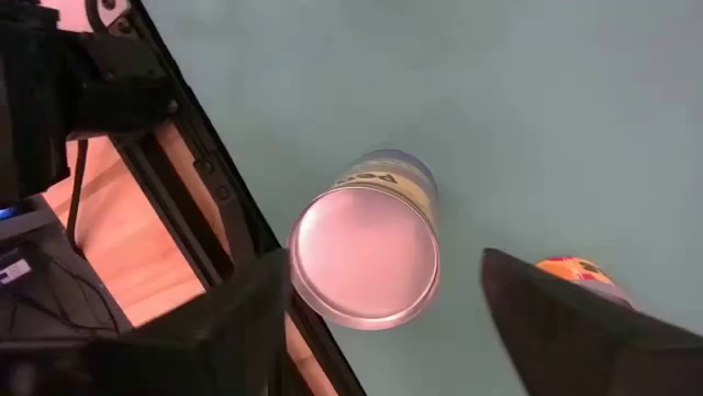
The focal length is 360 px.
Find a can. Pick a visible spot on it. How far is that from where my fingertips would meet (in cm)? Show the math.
Where the fingertips would meet: at (387, 263), depth ≈ 11.0 cm
Can: at (363, 241), depth ≈ 15.9 cm
Ahead = object depth − fingertip depth = 15.9 − 11.0 = 4.9 cm
Right of the fingertips ≈ -0.6 cm
Down from the fingertips ≈ -0.1 cm
Total distance = √(ahead² + right² + down²) = √(4.9² + (-0.6)² + (-0.1)²) = 4.9 cm
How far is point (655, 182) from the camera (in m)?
0.211
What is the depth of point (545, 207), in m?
0.228
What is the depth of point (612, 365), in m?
0.058
